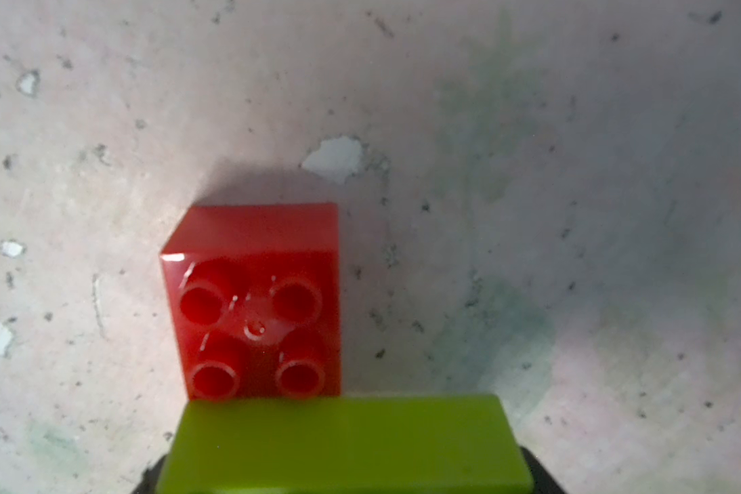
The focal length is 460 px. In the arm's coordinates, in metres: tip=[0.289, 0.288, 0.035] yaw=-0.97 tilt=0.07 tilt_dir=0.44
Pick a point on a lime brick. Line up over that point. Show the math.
Lime brick: pixel (345, 480)
Going straight down, the gripper lands at: (335, 467)
Offset right in the image ~ 0.002 m
Offset up in the image ~ 0.021 m, ignoring height (the point only appears below the landing spot because of the viewpoint)
Image right, in the arm's axes = (cos(yaw), sin(yaw)) = (cos(-0.97), sin(-0.97)) = (0.565, -0.825)
Image up, in the arm's axes = (-sin(yaw), cos(yaw)) = (0.825, 0.565)
Move = offset right * image right + offset up * image up = 0.002 * (0.565, -0.825) + 0.021 * (0.825, 0.565) = (0.018, 0.010) m
Target = tip + move = (0.289, 0.288) + (0.018, 0.010) = (0.307, 0.298) m
Distance to move = sqrt(0.018**2 + 0.010**2) = 0.021 m
Lined up already (within 0.02 m)? 0.021 >= 0.02, so no
